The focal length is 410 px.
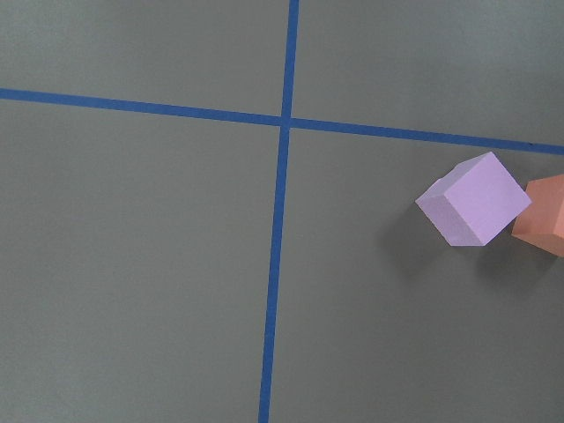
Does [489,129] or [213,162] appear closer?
[213,162]

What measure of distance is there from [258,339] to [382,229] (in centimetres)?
16.8

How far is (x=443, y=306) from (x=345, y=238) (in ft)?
0.410

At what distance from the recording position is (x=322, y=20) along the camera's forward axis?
42.4 cm

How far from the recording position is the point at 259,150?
0.412 m

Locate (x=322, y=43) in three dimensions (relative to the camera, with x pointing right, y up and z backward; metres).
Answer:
(0.042, 0.176, -0.423)

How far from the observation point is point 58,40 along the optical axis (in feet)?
1.309

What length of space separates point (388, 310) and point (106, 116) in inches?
13.43

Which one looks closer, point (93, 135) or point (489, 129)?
point (93, 135)

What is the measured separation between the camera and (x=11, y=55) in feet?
1.293

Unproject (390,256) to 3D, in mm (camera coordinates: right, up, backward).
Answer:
(112, -45, -420)

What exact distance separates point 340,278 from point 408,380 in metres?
0.125

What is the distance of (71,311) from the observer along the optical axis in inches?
15.32

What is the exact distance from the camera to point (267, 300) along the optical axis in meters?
0.407

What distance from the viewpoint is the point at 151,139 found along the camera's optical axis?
403 millimetres

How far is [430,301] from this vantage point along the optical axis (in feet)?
1.384

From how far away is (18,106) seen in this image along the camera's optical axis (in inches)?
15.46

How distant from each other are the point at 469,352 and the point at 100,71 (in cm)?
46.9

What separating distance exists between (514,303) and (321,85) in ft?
1.003

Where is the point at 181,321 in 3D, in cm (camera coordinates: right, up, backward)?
(-9.7, -10.5, -39.8)

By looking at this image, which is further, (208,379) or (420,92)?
(420,92)
